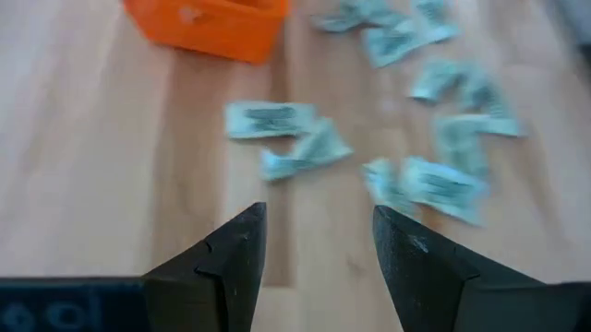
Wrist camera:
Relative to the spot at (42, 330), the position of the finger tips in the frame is higher.
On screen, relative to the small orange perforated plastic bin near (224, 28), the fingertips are lower.
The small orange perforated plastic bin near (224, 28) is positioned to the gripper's left.
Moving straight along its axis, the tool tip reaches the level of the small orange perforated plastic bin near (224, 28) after 12.4 centimetres.
